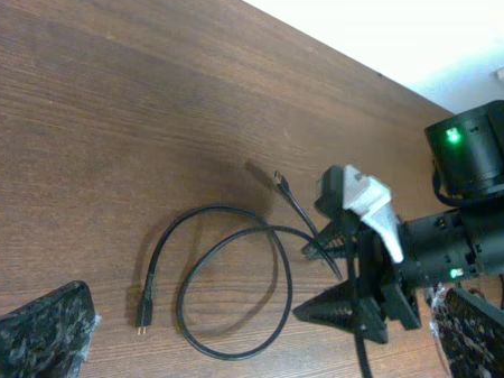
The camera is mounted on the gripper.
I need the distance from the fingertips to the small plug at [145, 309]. 0.252 metres
